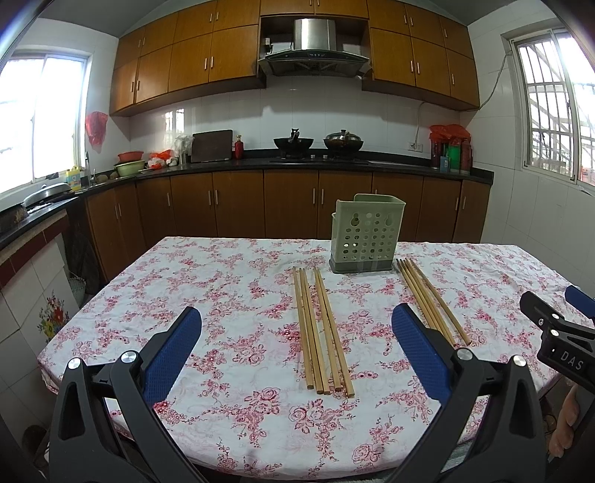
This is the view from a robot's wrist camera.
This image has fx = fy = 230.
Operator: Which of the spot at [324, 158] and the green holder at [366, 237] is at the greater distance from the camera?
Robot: The spot at [324, 158] is deeper.
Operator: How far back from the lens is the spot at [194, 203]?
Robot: It's 162 cm away.
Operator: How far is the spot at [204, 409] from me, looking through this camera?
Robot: 17 cm from the camera.
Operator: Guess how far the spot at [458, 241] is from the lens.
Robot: Roughly 165 cm.
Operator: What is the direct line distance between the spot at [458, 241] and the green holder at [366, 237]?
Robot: Close to 178 cm.
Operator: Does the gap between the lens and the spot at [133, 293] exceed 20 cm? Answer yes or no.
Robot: yes
